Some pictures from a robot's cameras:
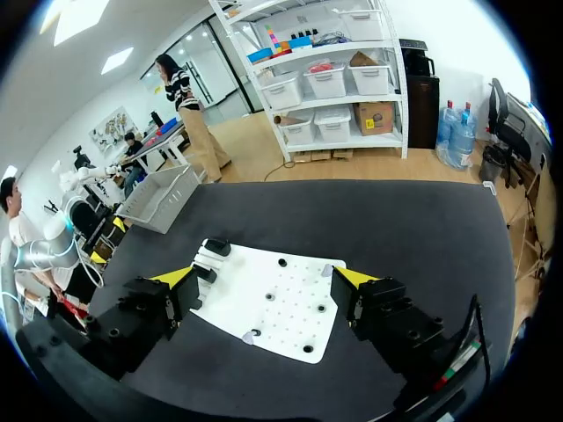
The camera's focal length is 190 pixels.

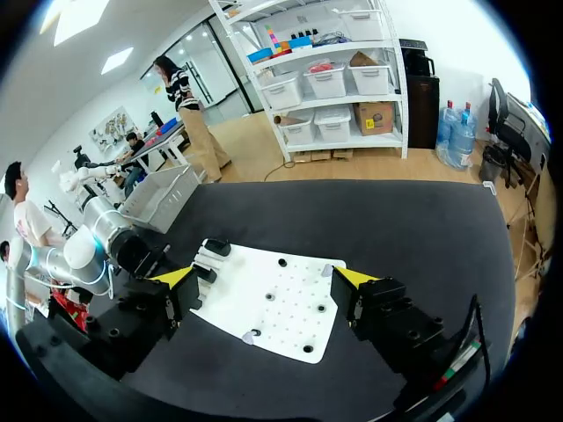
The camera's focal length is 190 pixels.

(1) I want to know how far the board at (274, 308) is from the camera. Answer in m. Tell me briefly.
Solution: I'd estimate 0.246 m.
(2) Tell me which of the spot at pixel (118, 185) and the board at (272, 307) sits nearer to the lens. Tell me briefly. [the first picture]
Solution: the board at (272, 307)
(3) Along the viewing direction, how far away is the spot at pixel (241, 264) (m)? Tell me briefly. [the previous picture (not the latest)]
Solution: 0.321 m from the camera.
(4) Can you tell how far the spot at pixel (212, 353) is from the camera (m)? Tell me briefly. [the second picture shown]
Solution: 0.221 m or so.
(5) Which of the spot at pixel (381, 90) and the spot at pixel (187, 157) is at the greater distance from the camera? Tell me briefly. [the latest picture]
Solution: That would be the spot at pixel (187, 157).
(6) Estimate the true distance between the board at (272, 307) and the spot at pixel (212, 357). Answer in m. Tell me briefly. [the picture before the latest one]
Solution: About 0.140 m.
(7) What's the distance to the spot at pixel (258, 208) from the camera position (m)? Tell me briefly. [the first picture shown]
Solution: It's 0.413 m away.
